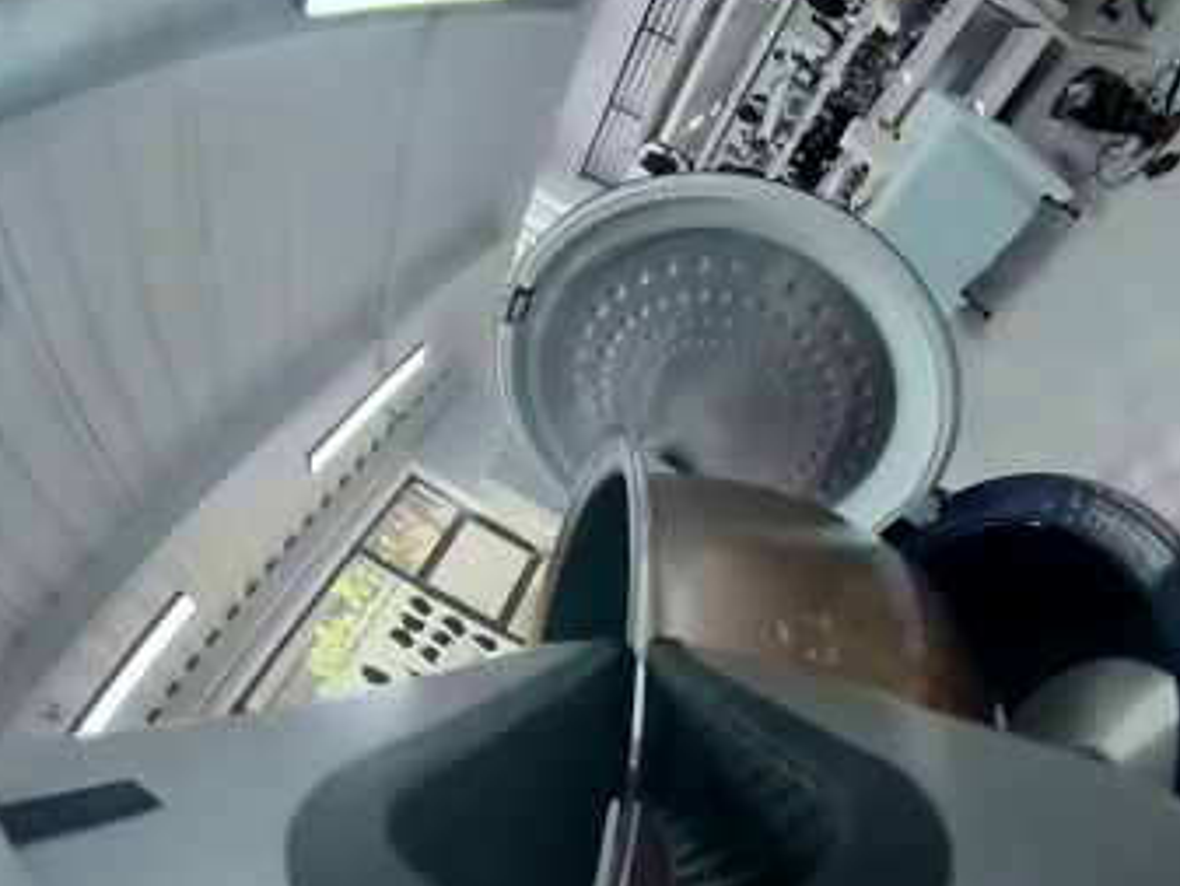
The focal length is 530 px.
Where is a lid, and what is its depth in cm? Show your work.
Pixel: (737, 323)
Opposite edges: (503, 315), (959, 372)
Apparent size = sqrt((959 - 503)**2 + (372 - 315)**2) = 460 px
Actual size ~ 25.1 cm
Depth = focal length * actual size / apparent size = 530 * 25.1 / 460 = 28.9 cm
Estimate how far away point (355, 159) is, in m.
2.284
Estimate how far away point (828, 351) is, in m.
0.274
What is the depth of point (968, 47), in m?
2.550
